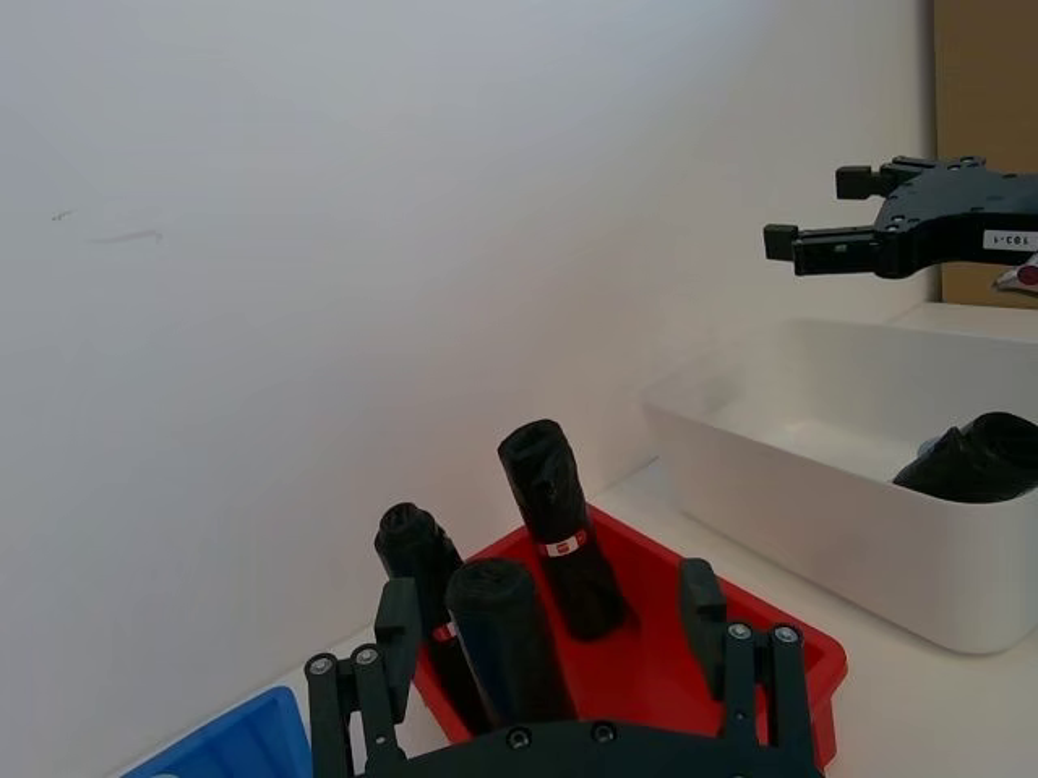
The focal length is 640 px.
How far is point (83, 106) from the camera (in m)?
0.393
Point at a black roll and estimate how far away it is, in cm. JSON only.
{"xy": [536, 454], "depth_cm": 39.3}
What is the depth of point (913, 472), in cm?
40.1
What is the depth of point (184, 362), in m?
0.440
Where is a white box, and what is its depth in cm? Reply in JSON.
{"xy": [787, 430], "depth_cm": 62.5}
